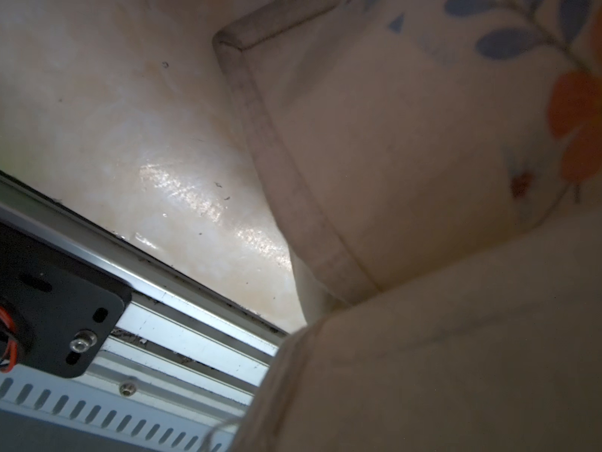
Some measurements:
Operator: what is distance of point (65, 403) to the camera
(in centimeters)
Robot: roughly 18.0 cm
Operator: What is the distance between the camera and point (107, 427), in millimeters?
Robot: roughly 194 mm
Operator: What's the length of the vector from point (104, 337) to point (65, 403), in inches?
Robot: roughly 2.6 in
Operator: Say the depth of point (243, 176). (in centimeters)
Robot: roughly 15.1 cm
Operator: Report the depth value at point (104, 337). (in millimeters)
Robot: roughly 163 mm
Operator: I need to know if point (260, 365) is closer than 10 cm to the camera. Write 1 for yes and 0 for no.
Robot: 0
